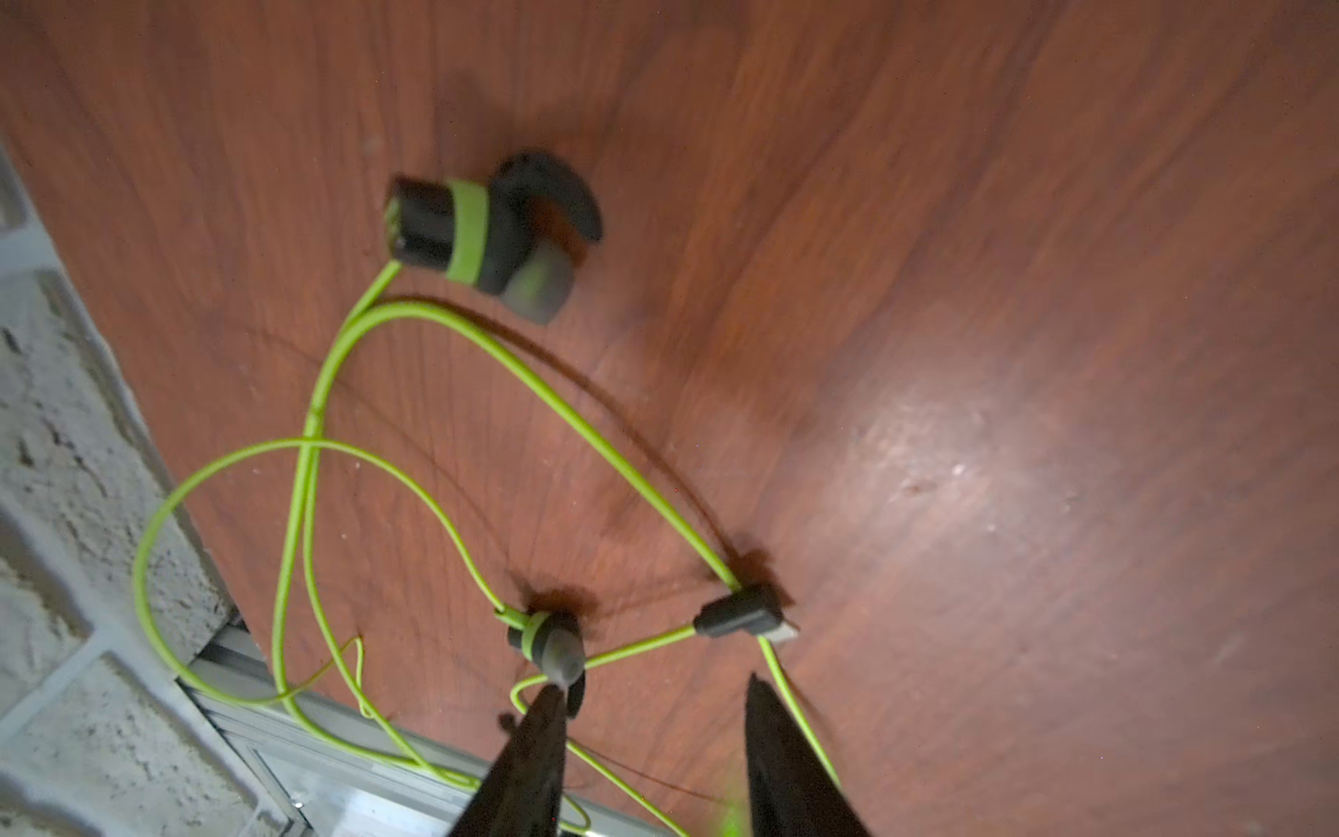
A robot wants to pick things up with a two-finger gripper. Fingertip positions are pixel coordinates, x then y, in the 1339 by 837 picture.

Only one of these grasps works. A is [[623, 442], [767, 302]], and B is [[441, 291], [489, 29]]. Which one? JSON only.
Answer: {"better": "B", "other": "misses"}

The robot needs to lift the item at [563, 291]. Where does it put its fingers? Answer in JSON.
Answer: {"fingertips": [[474, 322], [573, 91]]}

